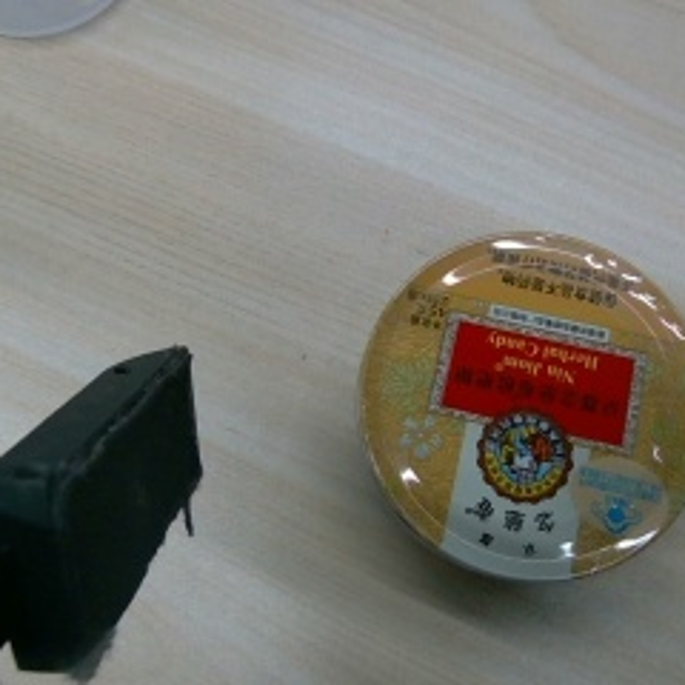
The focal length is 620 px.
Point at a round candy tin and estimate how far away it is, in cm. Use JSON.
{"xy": [535, 369], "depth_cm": 11.8}
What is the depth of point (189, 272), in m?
0.152
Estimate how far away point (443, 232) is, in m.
0.153
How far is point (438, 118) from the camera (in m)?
0.160
